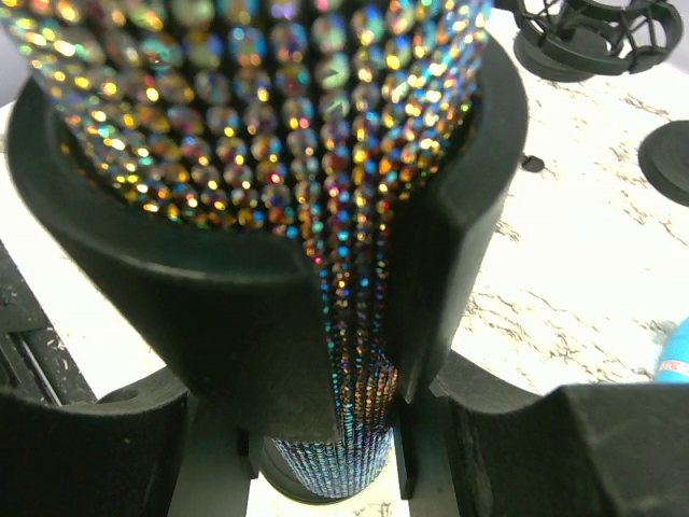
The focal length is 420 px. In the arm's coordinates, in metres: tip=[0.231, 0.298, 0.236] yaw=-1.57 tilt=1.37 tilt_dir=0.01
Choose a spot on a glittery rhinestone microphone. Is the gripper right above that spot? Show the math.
Glittery rhinestone microphone: pixel (293, 119)
Where the gripper would land: (346, 416)
Gap right in the picture ≈ 0.003 m
Gap up in the picture ≈ -0.020 m (measured in the arm's xy plane; from this camera angle, the point appears above the landing spot)
Picture right, in the arm's axes = (cos(yaw), sin(yaw)) = (cos(-1.57), sin(-1.57)) = (0.001, -1.000)
Picture up, in the arm's axes = (-sin(yaw), cos(yaw)) = (1.000, 0.001)
Move = gap right × picture right + gap up × picture up = 0.003 × (0.001, -1.000) + (-0.020) × (1.000, 0.001) = (-0.020, -0.003) m
New position = tip + move = (0.231, 0.298) + (-0.020, -0.003) = (0.211, 0.295) m
Length of the move = √((-0.020)² + (-0.003)²) = 0.02022 m
Lined up (within 0.02 m)? 0.02022 ≥ 0.02, so no
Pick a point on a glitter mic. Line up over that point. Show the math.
Glitter mic: pixel (242, 145)
Where the gripper would land: (346, 416)
Gap right in the picture ≈ -0.003 m
Gap up in the picture ≈ -0.021 m (measured in the arm's xy plane; from this camera angle, the point appears above the landing spot)
Picture right, in the arm's axes = (cos(yaw), sin(yaw)) = (cos(-1.57), sin(-1.57)) = (0.001, -1.000)
Picture up, in the arm's axes = (-sin(yaw), cos(yaw)) = (1.000, 0.001)
Move = gap right × picture right + gap up × picture up = -0.003 × (0.001, -1.000) + (-0.021) × (1.000, 0.001) = (-0.021, 0.003) m
New position = tip + move = (0.231, 0.298) + (-0.021, 0.003) = (0.210, 0.301) m
Length of the move = √((-0.021)² + 0.003²) = 0.021 m
Lined up to begin with (within 0.02 m)? 0.021 ≥ 0.02, so no
